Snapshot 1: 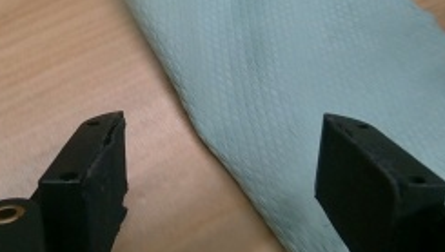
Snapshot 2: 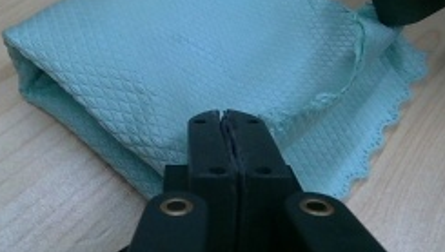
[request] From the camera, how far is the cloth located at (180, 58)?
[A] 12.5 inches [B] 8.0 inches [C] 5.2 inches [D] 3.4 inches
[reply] [C]
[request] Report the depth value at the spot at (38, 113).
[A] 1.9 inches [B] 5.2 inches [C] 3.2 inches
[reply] [B]
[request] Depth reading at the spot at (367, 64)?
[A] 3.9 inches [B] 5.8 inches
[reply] [B]
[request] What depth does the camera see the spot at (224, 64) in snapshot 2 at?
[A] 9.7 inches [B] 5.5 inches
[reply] [B]
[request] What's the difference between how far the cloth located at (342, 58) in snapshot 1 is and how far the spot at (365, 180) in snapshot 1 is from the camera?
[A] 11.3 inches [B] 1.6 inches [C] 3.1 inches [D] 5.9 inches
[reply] [C]
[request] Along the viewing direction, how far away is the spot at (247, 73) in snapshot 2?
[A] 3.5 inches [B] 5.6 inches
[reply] [B]
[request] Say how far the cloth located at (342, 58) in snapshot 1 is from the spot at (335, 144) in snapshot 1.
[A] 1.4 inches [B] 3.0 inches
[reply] [B]
